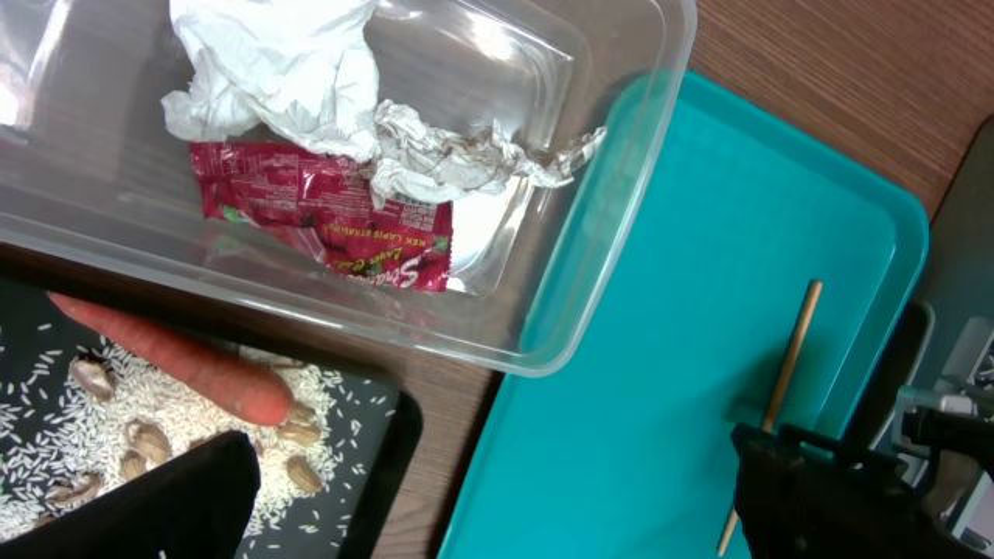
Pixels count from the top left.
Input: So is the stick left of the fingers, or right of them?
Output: Right
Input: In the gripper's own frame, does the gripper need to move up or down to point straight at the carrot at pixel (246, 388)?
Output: Down
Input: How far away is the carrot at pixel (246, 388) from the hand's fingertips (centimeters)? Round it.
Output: 22 cm
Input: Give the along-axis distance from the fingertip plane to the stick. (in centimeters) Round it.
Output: 28 cm
